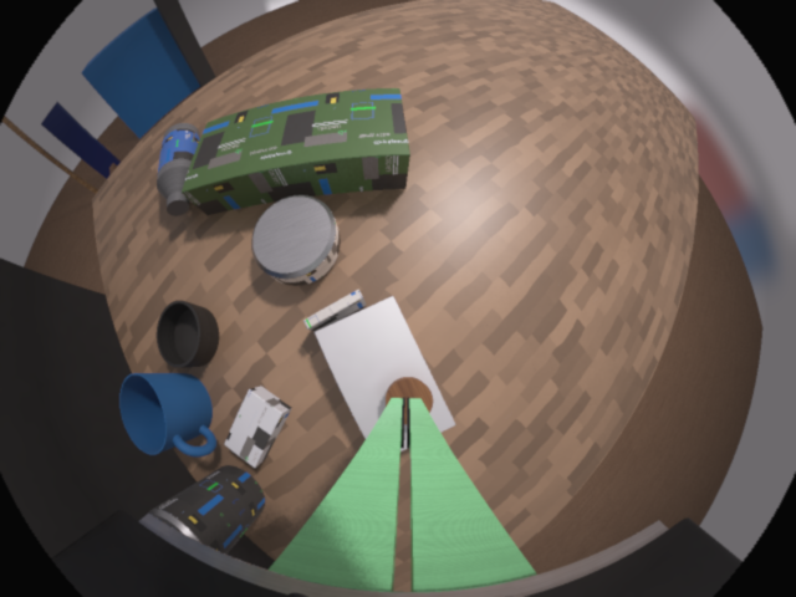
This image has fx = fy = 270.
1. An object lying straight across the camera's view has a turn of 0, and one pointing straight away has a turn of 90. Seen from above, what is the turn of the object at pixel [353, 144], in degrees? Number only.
5
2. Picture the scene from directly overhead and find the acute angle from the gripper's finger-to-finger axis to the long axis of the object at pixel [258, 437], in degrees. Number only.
62
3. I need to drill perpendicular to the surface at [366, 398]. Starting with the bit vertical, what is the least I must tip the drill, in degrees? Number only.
0
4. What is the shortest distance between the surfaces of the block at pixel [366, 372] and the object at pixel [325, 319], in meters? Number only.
0.004
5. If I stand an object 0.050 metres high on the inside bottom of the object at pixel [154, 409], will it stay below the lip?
Yep
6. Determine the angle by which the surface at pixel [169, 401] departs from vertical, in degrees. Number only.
0
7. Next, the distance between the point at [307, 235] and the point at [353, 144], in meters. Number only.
0.096
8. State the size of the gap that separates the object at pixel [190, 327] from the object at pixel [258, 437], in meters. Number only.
0.064
